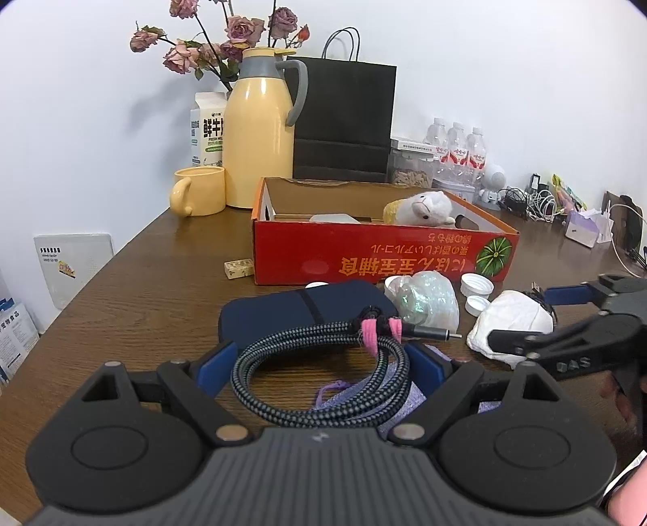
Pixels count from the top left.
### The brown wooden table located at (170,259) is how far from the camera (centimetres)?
Approx. 35.2 cm

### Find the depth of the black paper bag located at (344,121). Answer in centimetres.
Approx. 62.4 cm

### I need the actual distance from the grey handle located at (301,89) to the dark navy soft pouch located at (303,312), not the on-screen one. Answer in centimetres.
Approx. 41.6 cm

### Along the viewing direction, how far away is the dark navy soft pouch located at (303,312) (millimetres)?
Approx. 224 mm

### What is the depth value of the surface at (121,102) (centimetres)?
Approx. 62.4 cm

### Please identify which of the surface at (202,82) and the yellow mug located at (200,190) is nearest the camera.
The yellow mug located at (200,190)

